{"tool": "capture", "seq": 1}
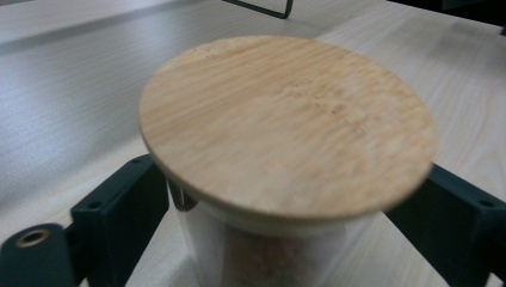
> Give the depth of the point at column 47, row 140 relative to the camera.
about 23.0 cm
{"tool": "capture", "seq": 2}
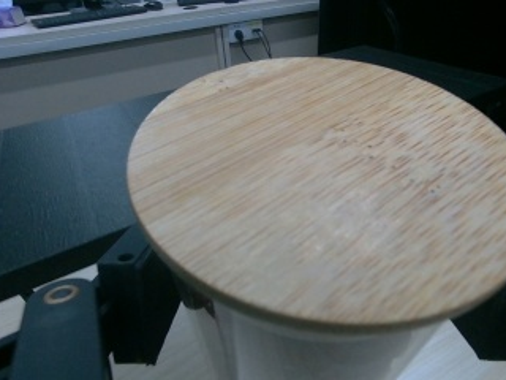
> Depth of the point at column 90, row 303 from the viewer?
about 6.5 cm
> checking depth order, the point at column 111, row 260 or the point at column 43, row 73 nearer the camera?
the point at column 111, row 260
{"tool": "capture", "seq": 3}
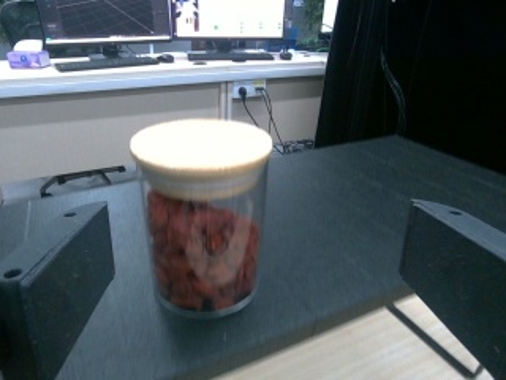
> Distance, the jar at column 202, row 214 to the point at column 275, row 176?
about 19.6 cm
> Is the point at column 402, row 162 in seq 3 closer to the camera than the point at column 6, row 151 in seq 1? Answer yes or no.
no
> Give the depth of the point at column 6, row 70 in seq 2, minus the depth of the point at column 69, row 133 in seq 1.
114.1 cm
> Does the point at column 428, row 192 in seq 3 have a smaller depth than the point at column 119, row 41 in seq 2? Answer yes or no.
yes
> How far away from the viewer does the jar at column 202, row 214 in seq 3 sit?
about 16.5 cm
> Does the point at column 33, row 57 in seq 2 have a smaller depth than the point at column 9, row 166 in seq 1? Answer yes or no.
no
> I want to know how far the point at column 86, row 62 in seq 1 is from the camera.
about 33.1 cm
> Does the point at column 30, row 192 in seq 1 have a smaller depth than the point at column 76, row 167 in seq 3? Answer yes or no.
yes
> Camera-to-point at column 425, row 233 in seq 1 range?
about 7.8 cm
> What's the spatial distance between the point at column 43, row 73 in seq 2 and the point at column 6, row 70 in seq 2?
about 11.6 cm
